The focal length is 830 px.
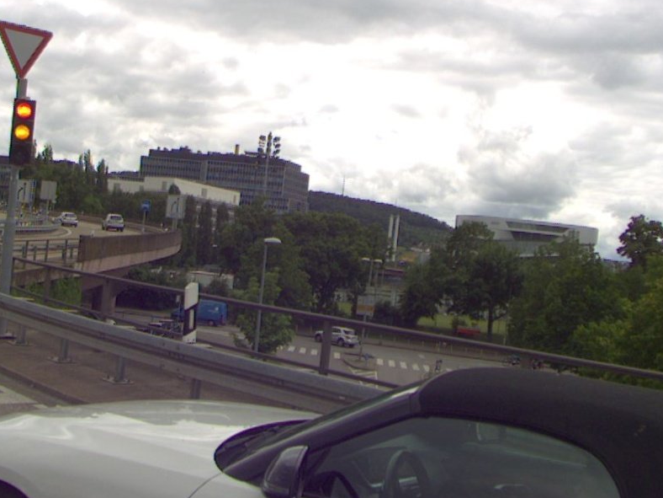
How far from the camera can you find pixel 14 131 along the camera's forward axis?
11.0 meters

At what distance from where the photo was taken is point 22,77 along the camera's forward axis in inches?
453

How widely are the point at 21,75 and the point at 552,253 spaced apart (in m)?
56.5

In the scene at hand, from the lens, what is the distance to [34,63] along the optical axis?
11.5 m

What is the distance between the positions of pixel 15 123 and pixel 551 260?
55718 millimetres

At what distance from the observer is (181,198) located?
59.8 meters

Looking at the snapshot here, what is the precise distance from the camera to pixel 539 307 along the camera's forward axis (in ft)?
203

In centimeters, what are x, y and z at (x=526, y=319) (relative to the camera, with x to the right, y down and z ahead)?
(1244, 447, 5568)

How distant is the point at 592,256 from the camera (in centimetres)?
5494

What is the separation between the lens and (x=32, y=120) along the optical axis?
440 inches

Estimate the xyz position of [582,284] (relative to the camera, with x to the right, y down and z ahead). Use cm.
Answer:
(1567, 219, 5458)

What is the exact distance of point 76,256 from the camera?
3874 cm

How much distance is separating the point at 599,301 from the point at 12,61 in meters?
46.5

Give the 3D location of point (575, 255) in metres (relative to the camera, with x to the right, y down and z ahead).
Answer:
(17.92, 0.52, 64.24)

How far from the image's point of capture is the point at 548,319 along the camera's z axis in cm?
5405

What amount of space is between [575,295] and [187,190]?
27224mm
